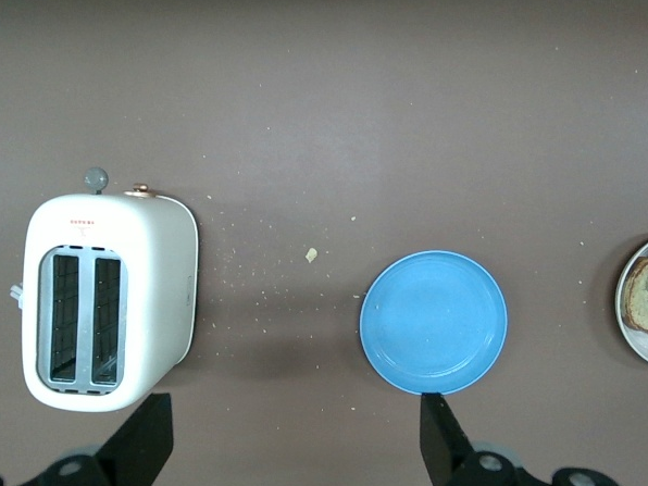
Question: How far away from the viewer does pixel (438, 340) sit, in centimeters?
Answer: 57.9

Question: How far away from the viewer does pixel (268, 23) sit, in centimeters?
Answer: 54.9

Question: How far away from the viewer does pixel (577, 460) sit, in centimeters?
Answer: 60.2

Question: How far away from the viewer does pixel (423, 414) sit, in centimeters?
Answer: 14.5

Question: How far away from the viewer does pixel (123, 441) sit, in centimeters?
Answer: 11.6

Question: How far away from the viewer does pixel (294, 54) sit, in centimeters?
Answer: 55.3

